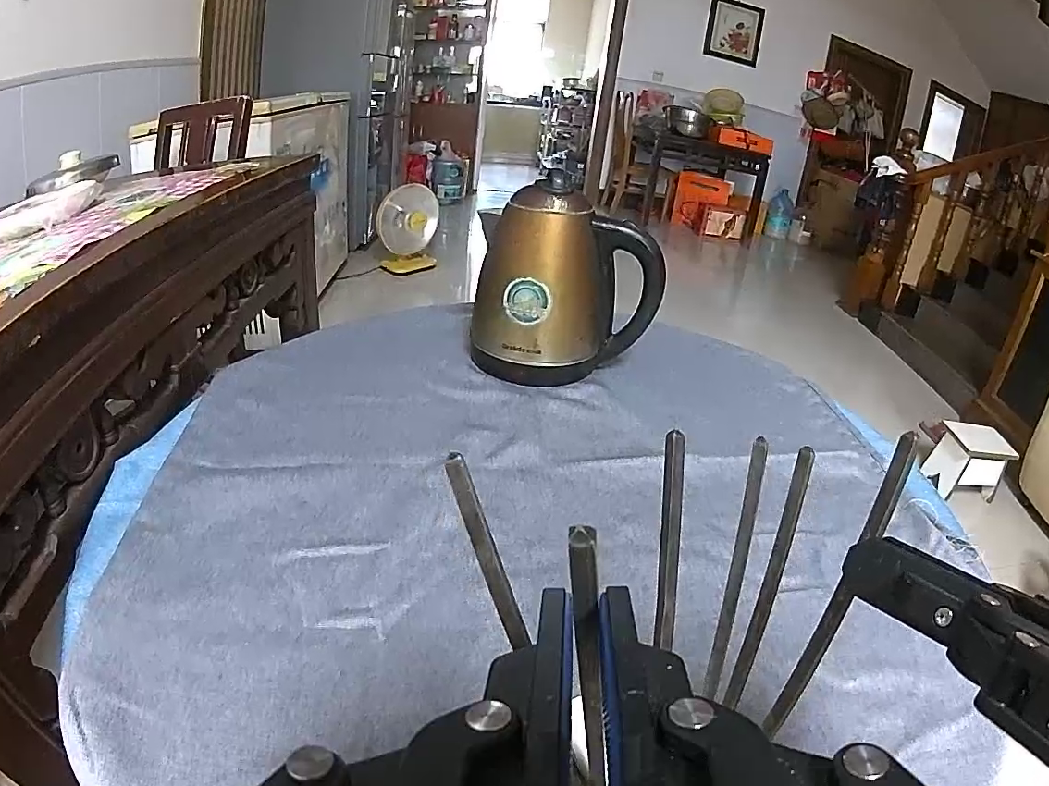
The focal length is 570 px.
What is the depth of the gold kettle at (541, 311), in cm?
65.2
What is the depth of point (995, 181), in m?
2.48
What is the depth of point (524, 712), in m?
0.08
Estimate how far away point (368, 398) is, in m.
0.58
